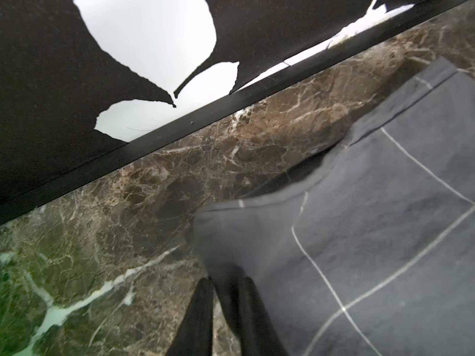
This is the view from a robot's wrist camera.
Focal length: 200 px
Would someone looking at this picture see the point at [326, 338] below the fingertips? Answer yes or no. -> yes
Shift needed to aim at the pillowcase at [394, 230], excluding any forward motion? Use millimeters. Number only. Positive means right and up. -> 92, 11
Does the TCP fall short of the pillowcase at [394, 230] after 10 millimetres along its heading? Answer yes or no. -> yes
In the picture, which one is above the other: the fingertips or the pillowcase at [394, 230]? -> the pillowcase at [394, 230]
